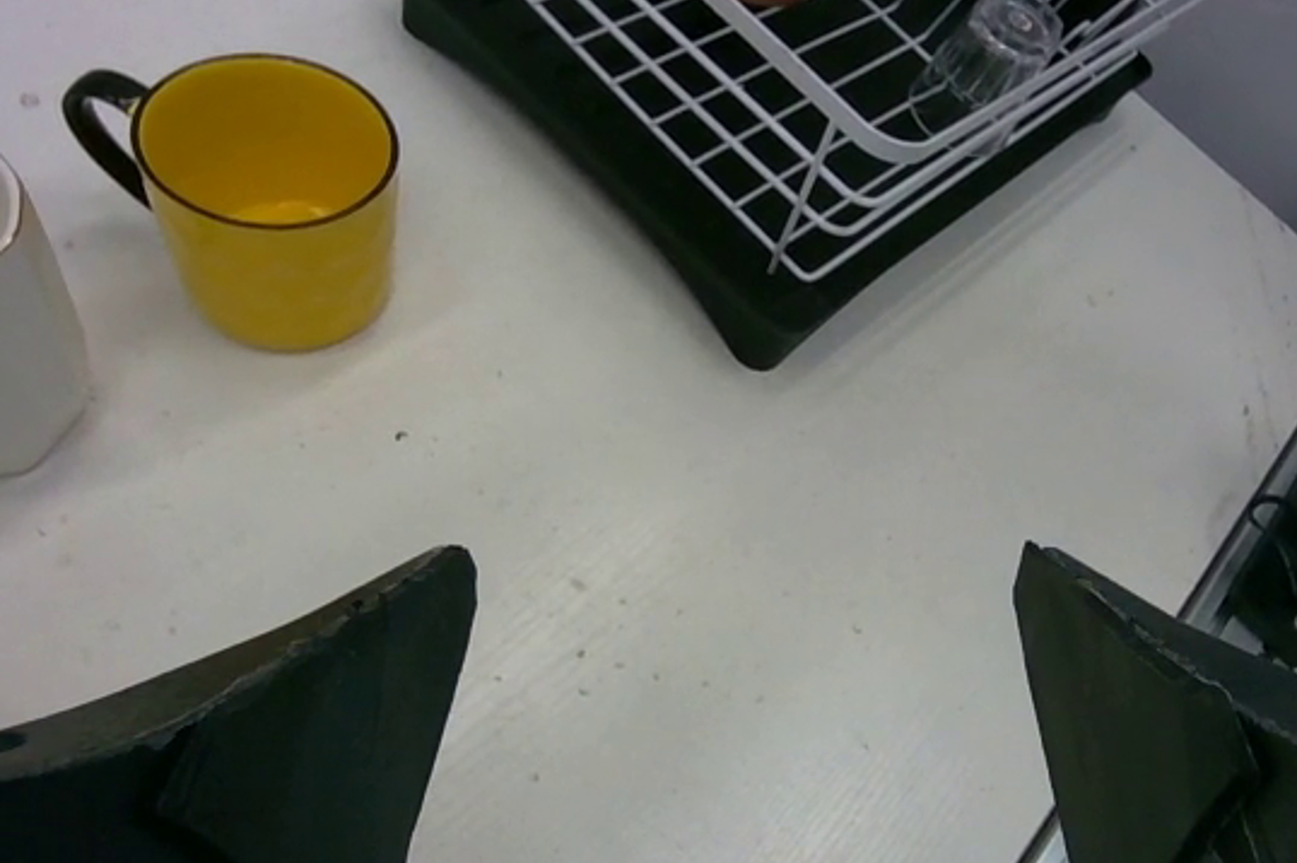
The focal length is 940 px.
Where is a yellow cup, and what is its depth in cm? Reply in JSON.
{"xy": [259, 165], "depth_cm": 39.3}
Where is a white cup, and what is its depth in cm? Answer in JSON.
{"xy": [44, 382], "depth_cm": 31.3}
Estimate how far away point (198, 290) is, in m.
0.363
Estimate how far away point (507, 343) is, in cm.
43.3
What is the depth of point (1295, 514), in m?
0.528
